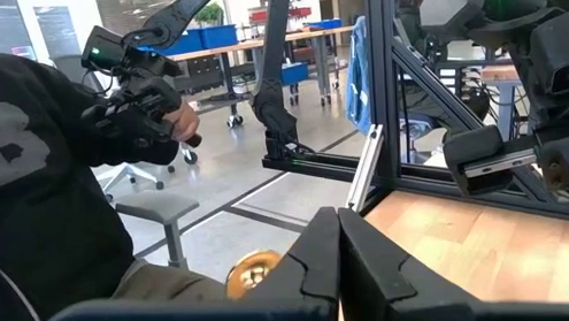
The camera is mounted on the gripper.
Which is farther away in this picture, the surface at <22, 196> or the surface at <233, 182>?
=> The surface at <233, 182>.
Depth to the surface at <255, 206>, please. Measure in m.
=> 2.53 m.
does the surface at <235, 75> sit further than 8 m away from the lens
=> No.
Who is nearer to the camera, the surface at <458, 170> or the surface at <314, 198>?
=> The surface at <458, 170>.
What distance separates the surface at <467, 174> from the camera? Measure in m.
=> 0.26 m.
If I drew a straight line from the surface at <467, 174> to the surface at <233, 182>, how long would it be? Measure in m.
=> 2.82 m.
How far apart are the surface at <22, 196> and the surface at <314, 198> in real space, point to point? Measure in m.
=> 2.08 m.
